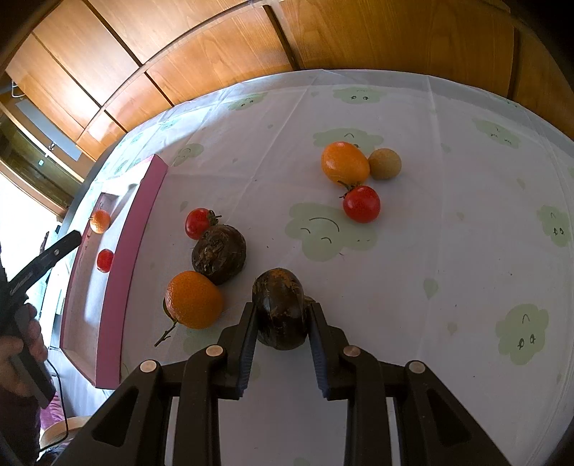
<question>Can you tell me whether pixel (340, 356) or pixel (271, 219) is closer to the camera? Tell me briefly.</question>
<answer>Pixel (340, 356), I think.</answer>
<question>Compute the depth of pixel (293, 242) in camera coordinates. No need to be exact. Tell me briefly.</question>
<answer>0.16 m, roughly.</answer>
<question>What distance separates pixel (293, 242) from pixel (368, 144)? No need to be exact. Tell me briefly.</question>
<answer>Around 0.12 m, point to point.</answer>
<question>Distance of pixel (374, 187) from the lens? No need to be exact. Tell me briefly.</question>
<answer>0.15 m from the camera.</answer>
